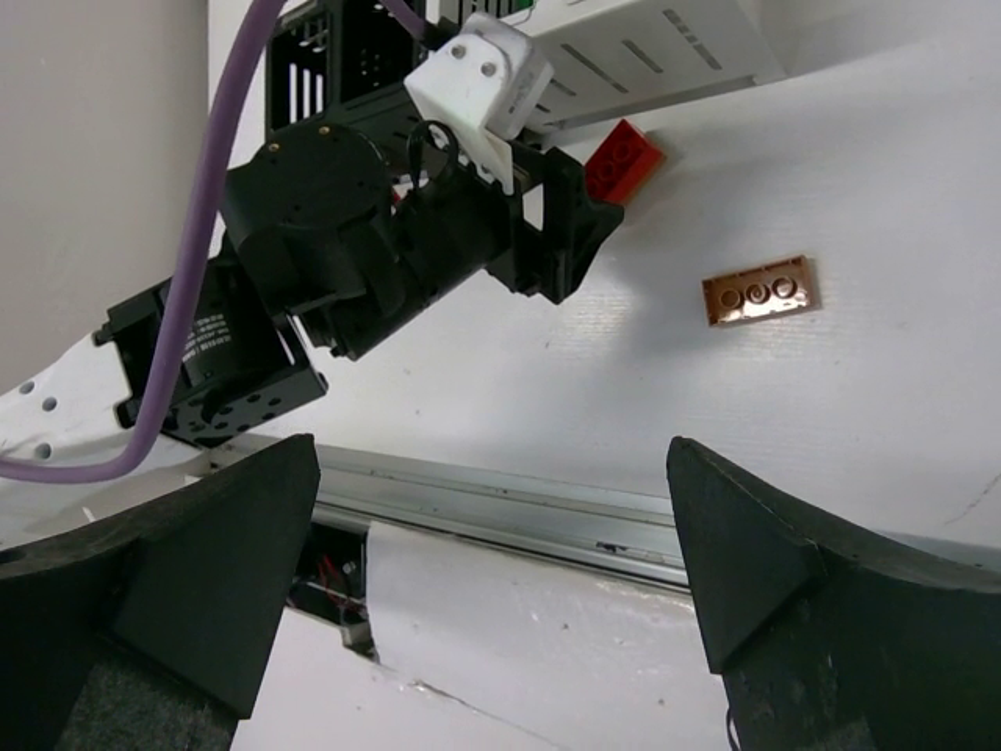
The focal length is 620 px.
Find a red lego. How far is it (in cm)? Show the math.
Position in the image: (627, 157)
Endpoints: (598, 149), (640, 186)
Size in the image = sqrt((640 - 598)^2 + (186 - 149)^2) = 56 px
True size: about 3.9 cm
Depth = focal length * true size / size in the image = 620 * 3.9 / 56 = 43.2 cm
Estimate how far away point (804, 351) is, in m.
0.375
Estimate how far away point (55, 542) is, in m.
0.081
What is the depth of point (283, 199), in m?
0.248
